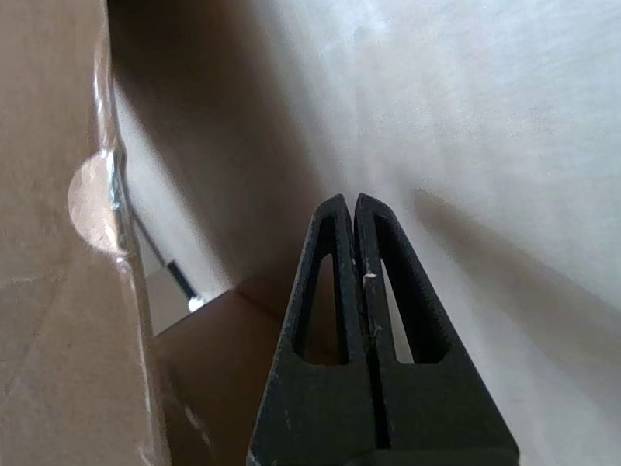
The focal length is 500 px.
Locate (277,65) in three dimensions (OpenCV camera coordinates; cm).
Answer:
(-1.2, -5.9, 17.6)

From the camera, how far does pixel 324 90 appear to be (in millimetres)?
159

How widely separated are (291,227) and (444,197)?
4.62 inches

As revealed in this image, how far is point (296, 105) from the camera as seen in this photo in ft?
0.593

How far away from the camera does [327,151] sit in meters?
0.179

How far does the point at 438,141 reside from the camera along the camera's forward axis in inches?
5.20

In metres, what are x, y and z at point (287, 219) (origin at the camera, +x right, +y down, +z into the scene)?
(-0.011, -0.007, 0.248)

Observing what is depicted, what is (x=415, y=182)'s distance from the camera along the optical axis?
149 millimetres

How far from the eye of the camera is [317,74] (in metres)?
0.158

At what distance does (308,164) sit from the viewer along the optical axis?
7.78 inches

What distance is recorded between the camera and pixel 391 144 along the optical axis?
148mm

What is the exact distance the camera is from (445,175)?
13.8 centimetres

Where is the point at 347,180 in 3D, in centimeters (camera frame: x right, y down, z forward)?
(1.3, -1.9, 17.7)
